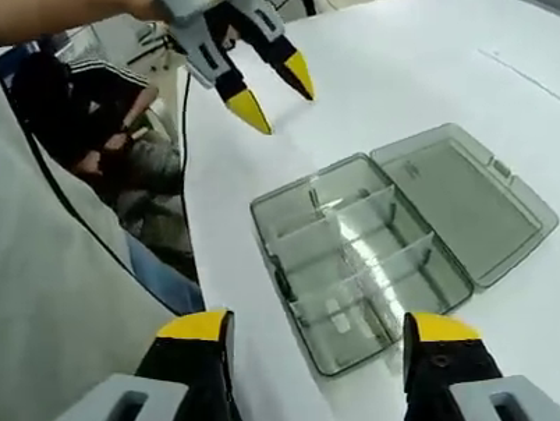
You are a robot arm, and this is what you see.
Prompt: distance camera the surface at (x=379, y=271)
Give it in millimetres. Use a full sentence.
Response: Seen from the camera, the surface at (x=379, y=271) lies at a depth of 201 mm.

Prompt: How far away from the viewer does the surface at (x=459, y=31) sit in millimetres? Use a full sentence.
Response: Looking through the camera, the surface at (x=459, y=31) is about 476 mm away.

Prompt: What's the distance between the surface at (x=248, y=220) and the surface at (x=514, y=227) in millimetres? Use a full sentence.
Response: distance from the surface at (x=248, y=220) to the surface at (x=514, y=227) is roughly 262 mm

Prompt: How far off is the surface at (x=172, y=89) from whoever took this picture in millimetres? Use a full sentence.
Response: The camera sees the surface at (x=172, y=89) at a depth of 2642 mm.

